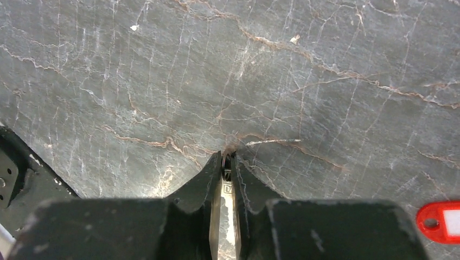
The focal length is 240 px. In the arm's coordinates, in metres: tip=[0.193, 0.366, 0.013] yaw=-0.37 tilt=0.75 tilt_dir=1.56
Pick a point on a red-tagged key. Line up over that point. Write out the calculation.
Red-tagged key: at (438, 215)
Going straight down, the gripper lands at: (228, 154)
Gap right in the picture ≈ 0.114 m
Gap up in the picture ≈ -0.021 m
Picture right, in the arm's axes = (cos(yaw), sin(yaw)) = (cos(-0.37), sin(-0.37)) = (0.932, -0.362)
Picture up, in the arm's axes = (-sin(yaw), cos(yaw)) = (0.362, 0.932)
Move = gap right × picture right + gap up × picture up = 0.114 × (0.932, -0.362) + (-0.021) × (0.362, 0.932) = (0.099, -0.061) m
Goal = tip + move = (0.193, 0.366) + (0.099, -0.061) = (0.292, 0.305) m
Distance to move = √(0.099² + (-0.061)²) = 0.116 m
Already lined up (within 0.02 m)? 0.116 ≥ 0.02, so no
